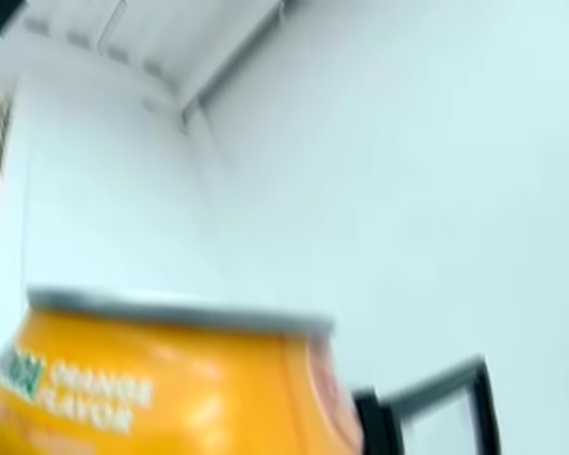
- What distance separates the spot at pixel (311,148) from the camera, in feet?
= 4
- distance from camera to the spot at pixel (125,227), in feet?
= 4
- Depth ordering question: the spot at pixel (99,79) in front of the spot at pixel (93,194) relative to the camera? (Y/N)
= N
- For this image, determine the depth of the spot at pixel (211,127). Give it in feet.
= 6
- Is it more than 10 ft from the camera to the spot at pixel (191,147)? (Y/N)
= N
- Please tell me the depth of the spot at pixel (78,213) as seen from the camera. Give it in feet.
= 3
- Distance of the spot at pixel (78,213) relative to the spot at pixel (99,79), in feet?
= 3
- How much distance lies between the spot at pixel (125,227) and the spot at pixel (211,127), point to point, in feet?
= 3
